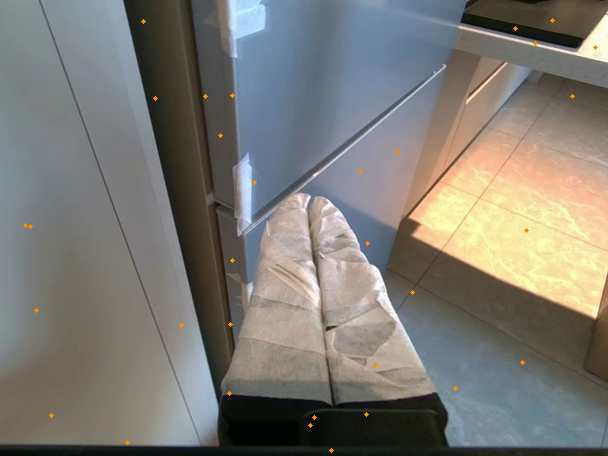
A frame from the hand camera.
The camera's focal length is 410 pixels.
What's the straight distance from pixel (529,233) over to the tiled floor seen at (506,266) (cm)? ~21.4 centimeters
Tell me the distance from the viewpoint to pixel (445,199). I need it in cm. ~174.8 centimeters
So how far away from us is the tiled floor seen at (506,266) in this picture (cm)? ~151.3 centimeters
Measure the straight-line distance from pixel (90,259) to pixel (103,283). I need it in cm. ~4.3 centimeters
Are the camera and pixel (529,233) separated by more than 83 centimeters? yes
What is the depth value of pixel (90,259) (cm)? ~40.7 centimeters
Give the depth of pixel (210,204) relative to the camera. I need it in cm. ~48.9 centimeters
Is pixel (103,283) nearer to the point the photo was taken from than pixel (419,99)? yes
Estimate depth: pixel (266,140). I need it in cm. ~43.1 centimeters
